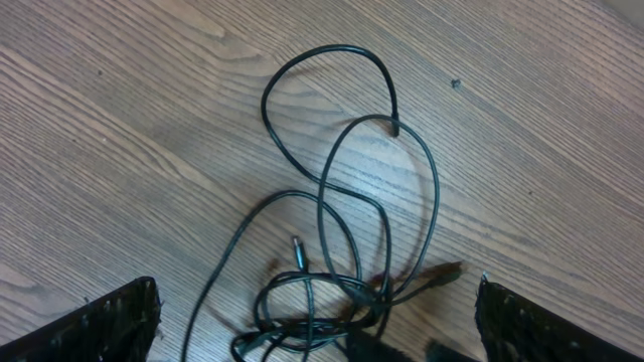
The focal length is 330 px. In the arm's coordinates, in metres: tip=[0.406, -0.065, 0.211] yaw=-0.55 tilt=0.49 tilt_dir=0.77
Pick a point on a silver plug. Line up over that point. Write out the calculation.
Silver plug: at (297, 249)
Where the gripper would land: (292, 220)
Error right in the image ≈ 0.005 m
Error up in the image ≈ -0.027 m
Image right, in the arm's axes = (cos(yaw), sin(yaw)) = (cos(-0.55), sin(-0.55)) = (0.853, -0.523)
Image up, in the arm's axes = (-sin(yaw), cos(yaw)) = (0.523, 0.853)
Move = error right × image right + error up × image up = 0.005 × (0.853, -0.523) + (-0.027) × (0.523, 0.853) = (-0.010, -0.026) m
Goal = tip + move = (0.406, -0.065) + (-0.010, -0.026) = (0.396, -0.091) m
Length of the move = √((-0.010)² + (-0.026)²) = 0.028 m
Lined up before the move (within 0.02 m)? 0.028 ≥ 0.02, so no
